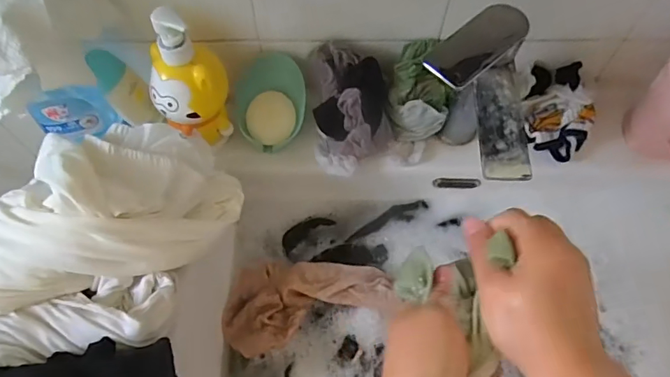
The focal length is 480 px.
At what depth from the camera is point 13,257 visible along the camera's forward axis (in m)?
0.415

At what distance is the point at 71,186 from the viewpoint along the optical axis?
39.4cm

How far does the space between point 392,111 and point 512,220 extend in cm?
23.5

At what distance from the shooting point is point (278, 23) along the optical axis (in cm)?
52.1

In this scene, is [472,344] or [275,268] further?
[275,268]

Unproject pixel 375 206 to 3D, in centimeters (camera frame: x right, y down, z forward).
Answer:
(5.0, 2.3, 61.2)

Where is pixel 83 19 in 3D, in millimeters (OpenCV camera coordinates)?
(-255, -172, 478)

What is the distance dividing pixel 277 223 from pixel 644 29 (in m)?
0.460

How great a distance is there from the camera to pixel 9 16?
0.407 metres

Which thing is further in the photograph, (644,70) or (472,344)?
(644,70)

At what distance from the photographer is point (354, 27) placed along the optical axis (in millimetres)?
533

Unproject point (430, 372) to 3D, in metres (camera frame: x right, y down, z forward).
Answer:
(0.058, 0.112, 0.298)

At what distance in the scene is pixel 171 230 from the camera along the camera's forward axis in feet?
1.500

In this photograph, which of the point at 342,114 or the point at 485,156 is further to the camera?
the point at 342,114

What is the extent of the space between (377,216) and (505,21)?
271mm

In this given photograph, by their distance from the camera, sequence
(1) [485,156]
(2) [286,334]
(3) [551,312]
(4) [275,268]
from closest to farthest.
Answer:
(3) [551,312] → (1) [485,156] → (2) [286,334] → (4) [275,268]

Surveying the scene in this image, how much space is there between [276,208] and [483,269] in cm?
32.4

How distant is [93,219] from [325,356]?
278 millimetres

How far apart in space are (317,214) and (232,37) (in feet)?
0.771

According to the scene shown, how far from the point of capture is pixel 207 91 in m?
0.476

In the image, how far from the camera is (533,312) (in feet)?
1.004

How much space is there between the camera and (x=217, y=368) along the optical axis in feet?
1.710

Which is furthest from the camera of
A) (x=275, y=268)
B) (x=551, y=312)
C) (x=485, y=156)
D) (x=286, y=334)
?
(x=275, y=268)
